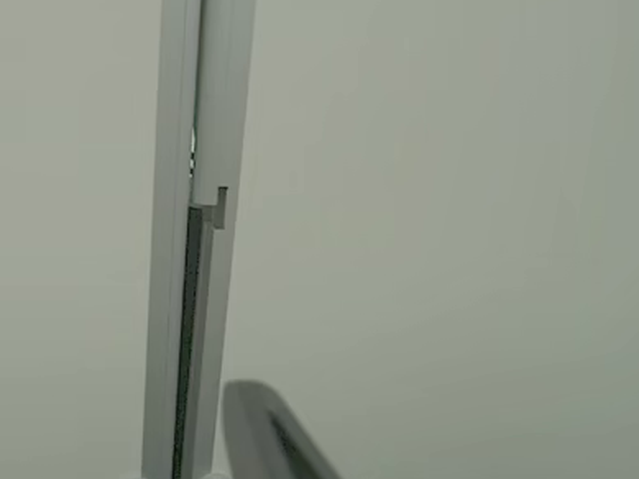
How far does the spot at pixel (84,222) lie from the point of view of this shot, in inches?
around 24.8 in
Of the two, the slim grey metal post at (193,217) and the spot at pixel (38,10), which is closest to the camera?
the spot at pixel (38,10)
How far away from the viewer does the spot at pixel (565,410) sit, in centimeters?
around 88.4 cm
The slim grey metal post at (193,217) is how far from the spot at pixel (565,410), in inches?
around 17.4 in
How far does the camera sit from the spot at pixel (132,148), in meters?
around 0.636 m
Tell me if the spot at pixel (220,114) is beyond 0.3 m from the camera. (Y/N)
Y
